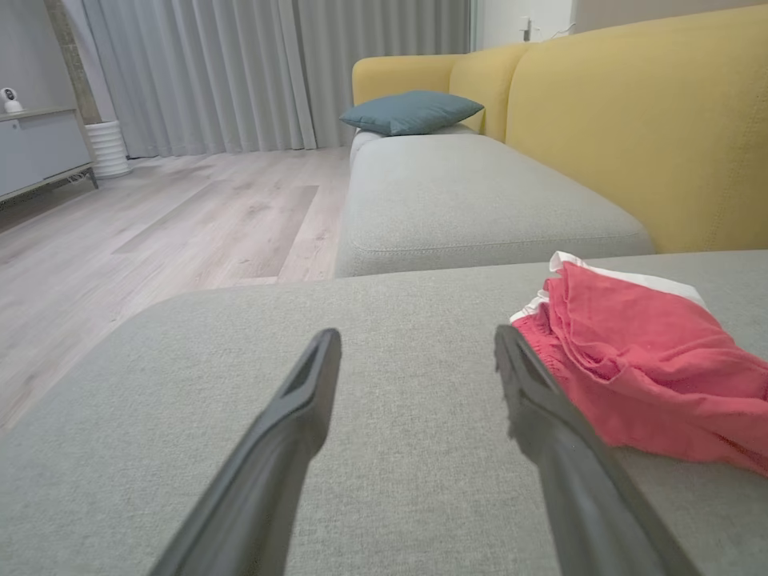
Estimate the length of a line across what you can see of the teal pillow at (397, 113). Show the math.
Real size ≈ 65.0 cm
Opposite edges: (340, 117), (483, 108)
Size in pixels = √((483 - 340)² + (117 - 108)²) = 143 px
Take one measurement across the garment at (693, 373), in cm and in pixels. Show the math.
Real size ≈ 8.2 cm
Opposite edges: (629, 445), (728, 334)
Size in pixels = √((728 - 629)² + (445 - 334)²) = 149 px
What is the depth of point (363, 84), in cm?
255.9
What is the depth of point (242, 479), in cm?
6.1
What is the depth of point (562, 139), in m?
1.070
